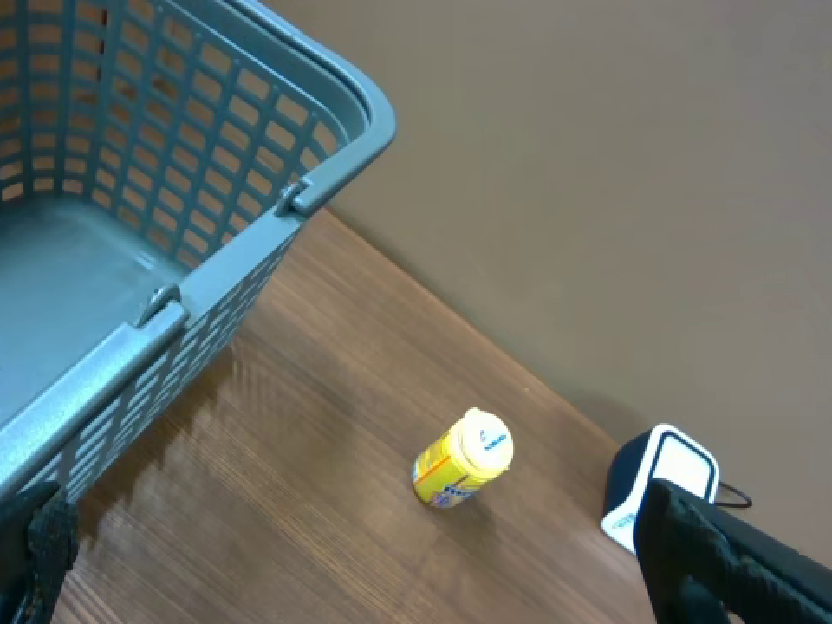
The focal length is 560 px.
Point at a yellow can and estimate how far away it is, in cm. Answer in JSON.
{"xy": [465, 460], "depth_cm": 47.3}
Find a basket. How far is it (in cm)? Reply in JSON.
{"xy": [75, 155], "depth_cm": 50.5}
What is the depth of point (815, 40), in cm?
45.5
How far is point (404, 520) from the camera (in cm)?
50.9
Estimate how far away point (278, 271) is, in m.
0.643
